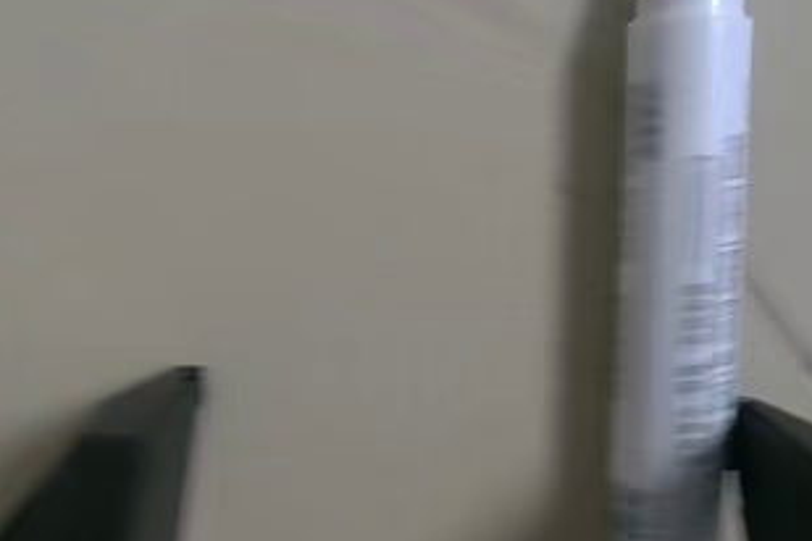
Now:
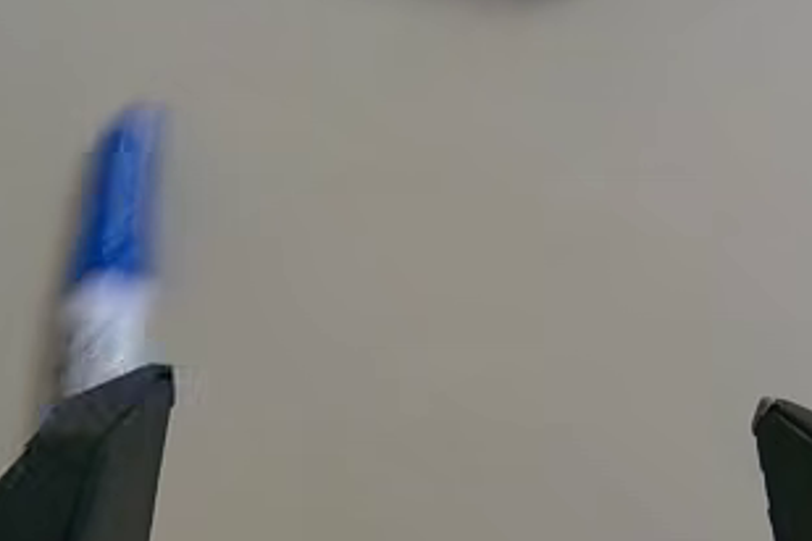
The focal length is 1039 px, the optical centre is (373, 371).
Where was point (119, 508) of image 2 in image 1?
on the gripper
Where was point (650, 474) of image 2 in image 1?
[547, 372]
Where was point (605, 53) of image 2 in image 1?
out of view
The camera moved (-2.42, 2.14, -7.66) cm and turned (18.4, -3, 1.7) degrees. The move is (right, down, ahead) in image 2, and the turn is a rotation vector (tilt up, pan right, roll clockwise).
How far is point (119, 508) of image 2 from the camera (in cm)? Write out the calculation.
Same point in image 1: it moves with the camera, so can't triangulate
Estimated depth ~ 10.2 cm
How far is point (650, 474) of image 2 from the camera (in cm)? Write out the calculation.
Same point in image 1: (547, 372)
Lens distortion: small
Corrected for the turn = (547, 372) rotated by (-18.4, 3, -1.7) degrees = (620, 713)
Parallax in y = 713 - 474 = 239 px
Pixels from centre = 713 - 371 = 342 px
Depth = (focal length * move down - pixels from centre * move ahead) / parallax = (1039 * 2.14 - 342 * (-7.66)) / 239 = (2223.46 - (-2619.72)) / 239 = 4843.18 / 239 = 20.3 cm
